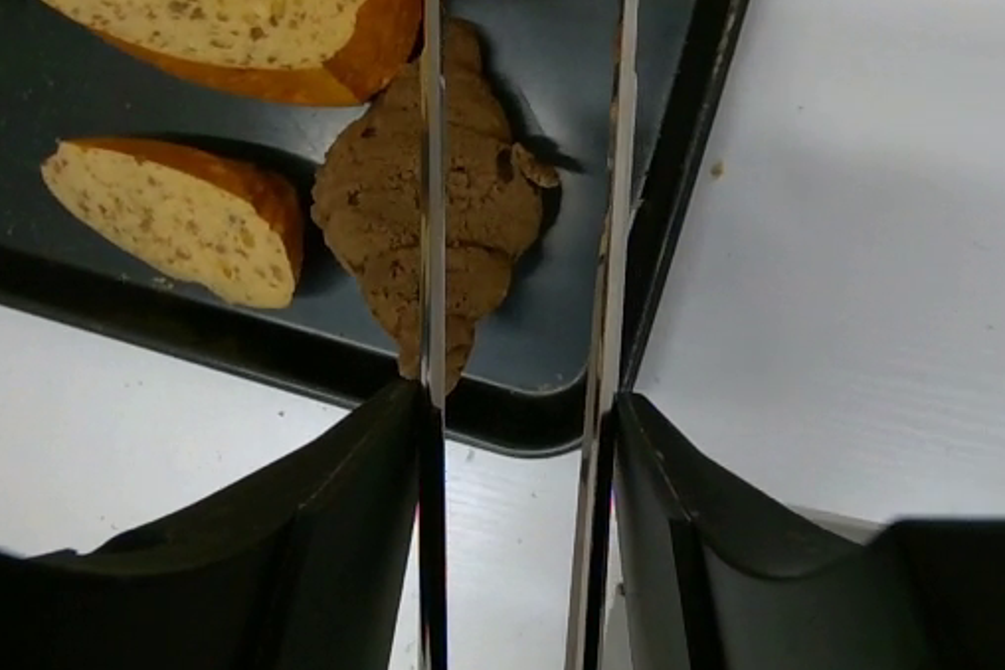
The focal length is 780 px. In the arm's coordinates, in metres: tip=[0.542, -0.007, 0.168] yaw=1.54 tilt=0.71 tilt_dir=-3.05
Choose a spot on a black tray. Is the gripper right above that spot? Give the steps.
Black tray: pixel (12, 80)
Spot straight below the gripper: (573, 291)
Offset right in the image: about -0.222 m
Offset up in the image: about 0.078 m
Image right, in the arm's axes = (cos(yaw), sin(yaw)) = (cos(1.54), sin(1.54)) = (0.031, 1.000)
Image up, in the arm's axes = (-sin(yaw), cos(yaw)) = (-1.000, 0.031)
Move = offset right * image right + offset up * image up = -0.222 * (0.031, 1.000) + 0.078 * (-1.000, 0.031) = (-0.085, -0.220) m
Target = tip + move = (0.542, -0.007) + (-0.085, -0.220) = (0.457, -0.227) m
Distance to move = sqrt((-0.085)^2 + (-0.220)^2) = 0.236 m
Lined up (within 0.02 m)? 0.236 >= 0.02, so no
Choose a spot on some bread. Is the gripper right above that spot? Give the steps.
Bread: pixel (210, 220)
Spot straight below the gripper: (573, 291)
Offset right in the image: about -0.123 m
Offset up in the image: about 0.027 m
Image right, in the arm's axes = (cos(yaw), sin(yaw)) = (cos(1.54), sin(1.54)) = (0.031, 1.000)
Image up, in the arm's axes = (-sin(yaw), cos(yaw)) = (-1.000, 0.031)
Move = offset right * image right + offset up * image up = -0.123 * (0.031, 1.000) + 0.027 * (-1.000, 0.031) = (-0.031, -0.122) m
Target = tip + move = (0.542, -0.007) + (-0.031, -0.122) = (0.511, -0.129) m
Distance to move = sqrt((-0.031)^2 + (-0.122)^2) = 0.126 m
Lined up (within 0.02 m)? 0.126 >= 0.02, so no
